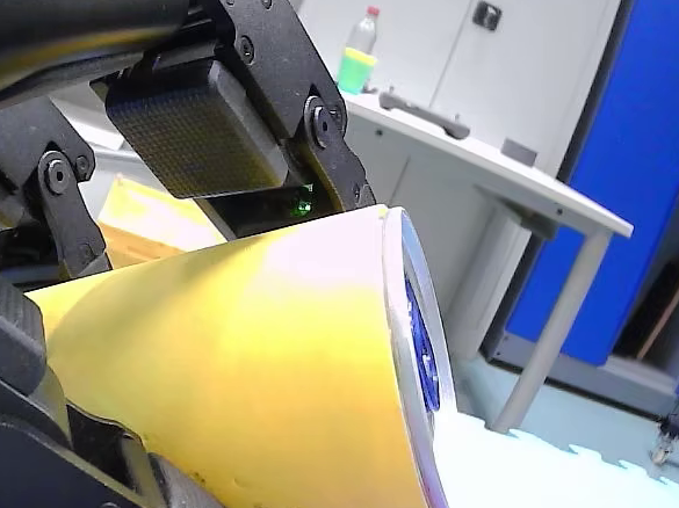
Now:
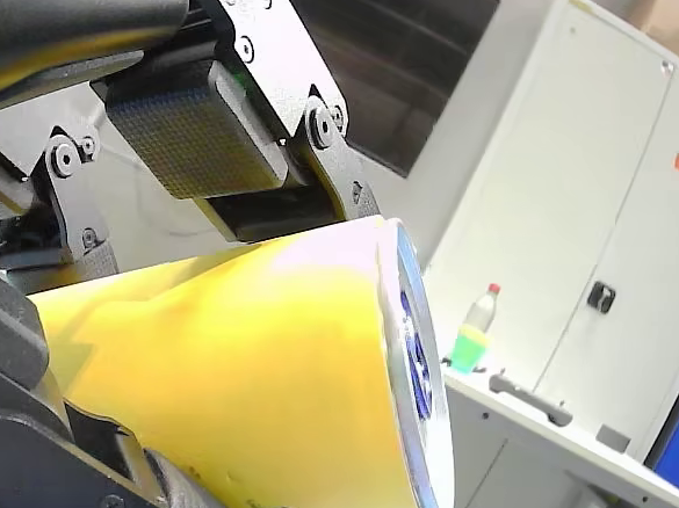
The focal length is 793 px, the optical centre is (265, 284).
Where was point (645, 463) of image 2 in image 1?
[558, 176]
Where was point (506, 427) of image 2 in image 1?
[406, 144]
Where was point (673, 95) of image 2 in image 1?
out of view
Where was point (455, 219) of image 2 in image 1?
out of view
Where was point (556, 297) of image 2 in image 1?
[440, 17]
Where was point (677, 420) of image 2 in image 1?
[584, 134]
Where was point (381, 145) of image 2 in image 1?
out of view
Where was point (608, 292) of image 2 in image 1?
[493, 11]
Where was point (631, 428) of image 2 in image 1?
[537, 142]
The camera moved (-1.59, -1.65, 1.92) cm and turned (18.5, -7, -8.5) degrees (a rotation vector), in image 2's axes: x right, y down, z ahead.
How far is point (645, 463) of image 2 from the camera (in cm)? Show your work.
In image 1: (558, 176)
Lens distortion: too large to triangulate
Estimated depth ≈ 220.7 cm
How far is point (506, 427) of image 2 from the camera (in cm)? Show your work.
In image 1: (406, 144)
Lens distortion: too large to triangulate
Estimated depth ≈ 154.4 cm
